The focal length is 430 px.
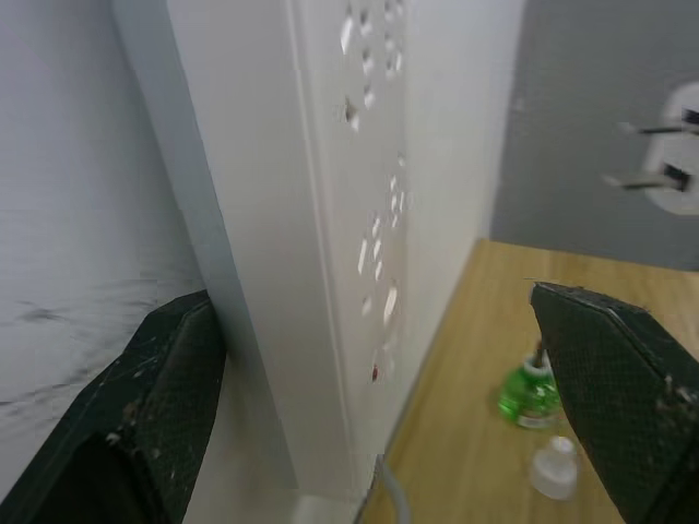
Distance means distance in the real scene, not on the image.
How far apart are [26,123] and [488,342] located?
403mm

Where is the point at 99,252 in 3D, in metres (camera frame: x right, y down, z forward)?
(-0.044, -0.001, 0.077)

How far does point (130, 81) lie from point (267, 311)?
46 mm

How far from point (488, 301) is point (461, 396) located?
0.149m

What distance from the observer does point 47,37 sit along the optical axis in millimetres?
62

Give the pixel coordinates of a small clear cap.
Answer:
[554, 464]

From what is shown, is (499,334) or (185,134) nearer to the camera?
(185,134)

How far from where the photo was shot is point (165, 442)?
0.063 meters

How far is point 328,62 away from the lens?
0.067 meters

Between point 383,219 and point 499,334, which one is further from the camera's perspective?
point 499,334

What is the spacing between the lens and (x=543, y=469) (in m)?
0.277

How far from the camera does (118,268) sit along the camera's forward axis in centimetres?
8.1

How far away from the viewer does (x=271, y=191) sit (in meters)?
0.069

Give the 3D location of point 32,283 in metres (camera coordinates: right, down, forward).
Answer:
(-0.051, 0.004, 0.070)

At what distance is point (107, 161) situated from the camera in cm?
7.4

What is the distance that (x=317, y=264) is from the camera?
74mm

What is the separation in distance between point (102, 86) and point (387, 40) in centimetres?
5.7

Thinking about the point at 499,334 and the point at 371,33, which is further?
the point at 499,334
